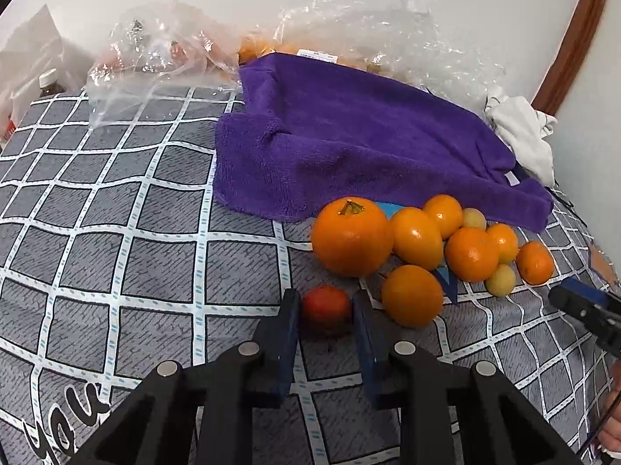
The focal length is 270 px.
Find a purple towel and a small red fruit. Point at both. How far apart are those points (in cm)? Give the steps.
Purple towel: pixel (269, 149), depth ≈ 13.9 cm
Small red fruit: pixel (325, 311), depth ≈ 10.9 cm
Offset in the image plane ≈ 8.3 cm
Depth offset = 13.9 - 10.9 = 3.0 cm
Distance = sqrt(offset in the image plane^2 + depth offset^2) = sqrt(8.3^2 + 3.0^2) = 8.8 cm
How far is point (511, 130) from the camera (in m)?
0.370
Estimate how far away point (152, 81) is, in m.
0.199
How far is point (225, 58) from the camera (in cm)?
23.8
